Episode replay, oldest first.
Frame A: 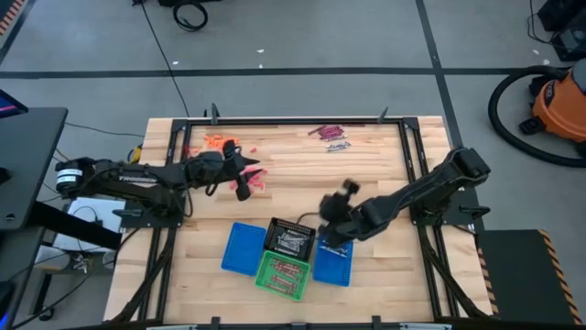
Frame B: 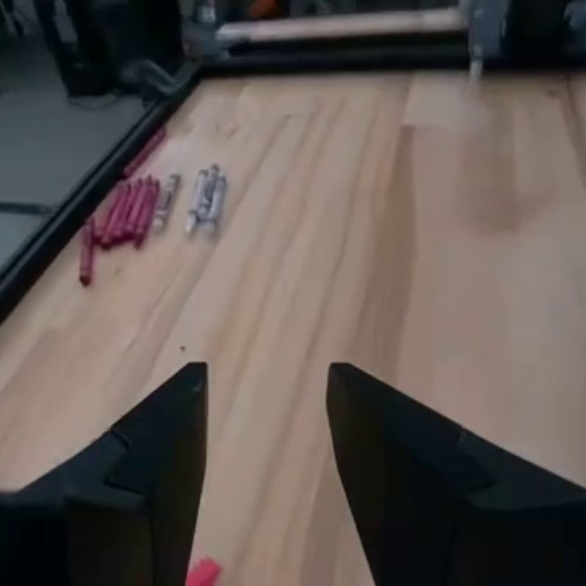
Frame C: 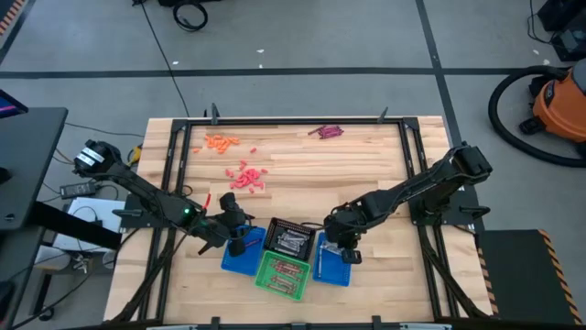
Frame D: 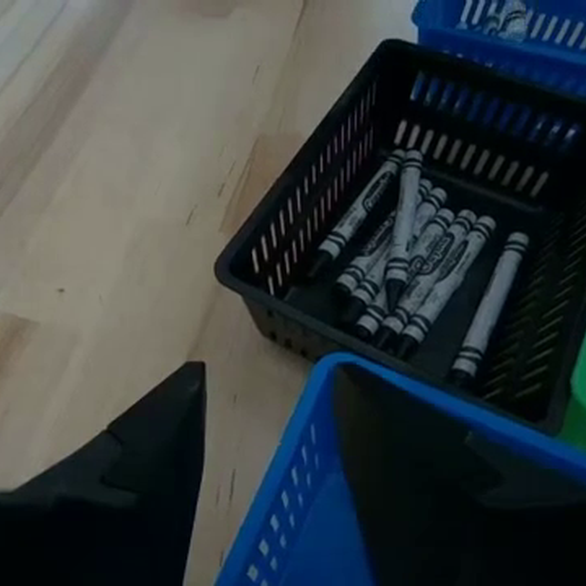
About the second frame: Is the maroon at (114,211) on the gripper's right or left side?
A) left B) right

A)

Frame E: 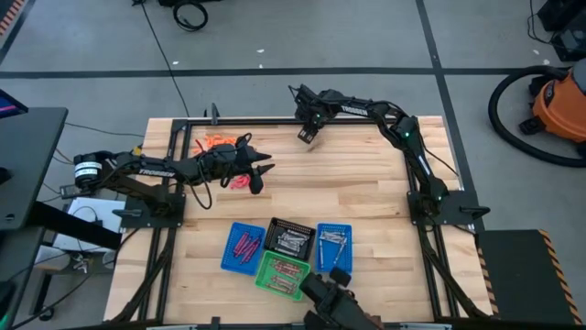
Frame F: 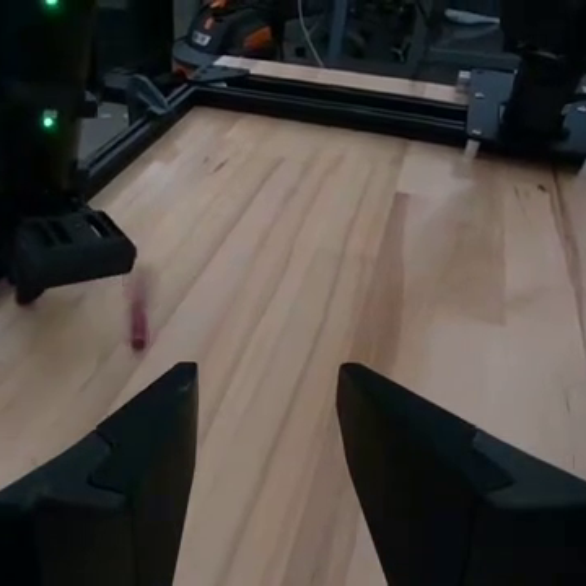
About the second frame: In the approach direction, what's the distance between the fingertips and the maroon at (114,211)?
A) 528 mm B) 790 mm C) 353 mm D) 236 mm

C)

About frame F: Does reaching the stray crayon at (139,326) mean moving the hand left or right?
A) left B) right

A)

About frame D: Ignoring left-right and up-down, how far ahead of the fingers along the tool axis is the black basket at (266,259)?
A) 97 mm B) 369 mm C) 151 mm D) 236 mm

A)

